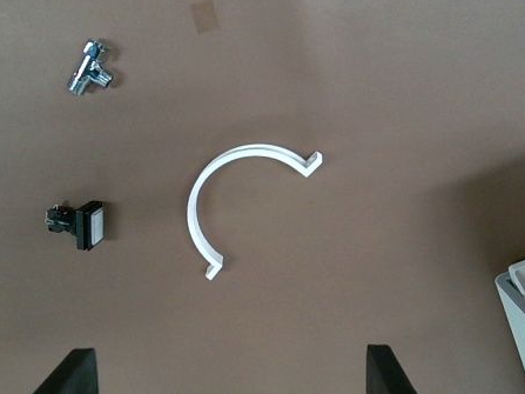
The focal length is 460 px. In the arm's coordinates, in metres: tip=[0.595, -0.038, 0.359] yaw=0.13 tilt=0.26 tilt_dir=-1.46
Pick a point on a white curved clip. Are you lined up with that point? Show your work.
White curved clip: at (266, 151)
Going straight down, the gripper lands at: (254, 128)
Offset right in the image: about 0.012 m
Offset up in the image: about -0.022 m
Image right, in the arm's axes = (cos(yaw), sin(yaw)) = (cos(0.13), sin(0.13)) = (0.992, 0.130)
Image up, in the arm's axes = (-sin(yaw), cos(yaw)) = (-0.130, 0.992)
Move = offset right * image right + offset up * image up = 0.012 * (0.992, 0.130) + (-0.022) * (-0.130, 0.992) = (0.015, -0.020) m
Goal = tip + move = (0.595, -0.038) + (0.015, -0.020) = (0.610, -0.058) m
Length of the move = sqrt(0.015^2 + (-0.020)^2) = 0.025 m
Lined up (within 0.02 m)? 0.025 >= 0.02, so no
